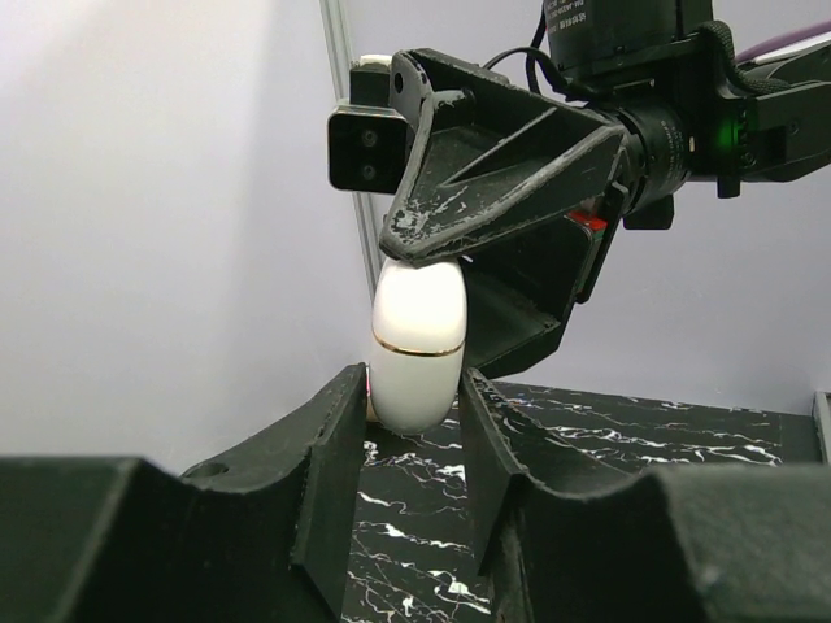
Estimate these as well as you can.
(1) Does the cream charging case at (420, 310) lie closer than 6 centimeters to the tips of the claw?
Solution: yes
